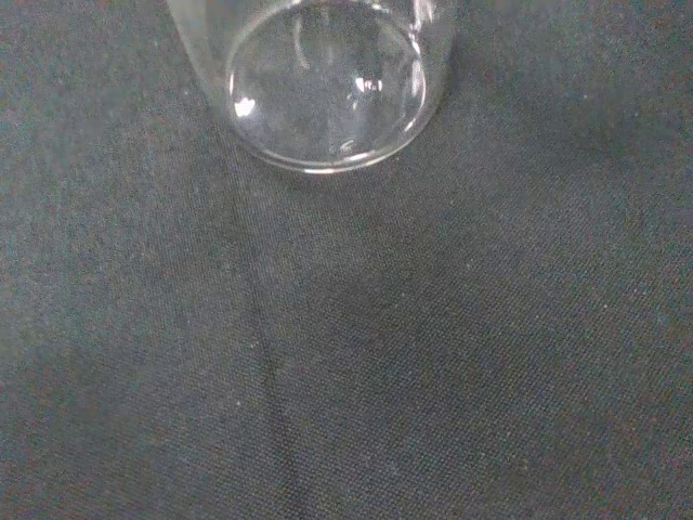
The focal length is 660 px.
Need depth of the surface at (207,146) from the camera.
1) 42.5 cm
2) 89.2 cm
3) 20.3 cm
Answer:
3
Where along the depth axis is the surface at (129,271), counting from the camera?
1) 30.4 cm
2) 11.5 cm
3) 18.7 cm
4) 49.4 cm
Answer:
3
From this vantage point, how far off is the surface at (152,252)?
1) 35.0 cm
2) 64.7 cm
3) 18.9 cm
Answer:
3
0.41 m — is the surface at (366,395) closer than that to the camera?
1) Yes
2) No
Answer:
1
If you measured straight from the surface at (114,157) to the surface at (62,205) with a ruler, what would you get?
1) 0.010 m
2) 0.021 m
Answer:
2
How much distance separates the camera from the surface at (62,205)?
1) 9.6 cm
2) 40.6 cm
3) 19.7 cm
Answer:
3
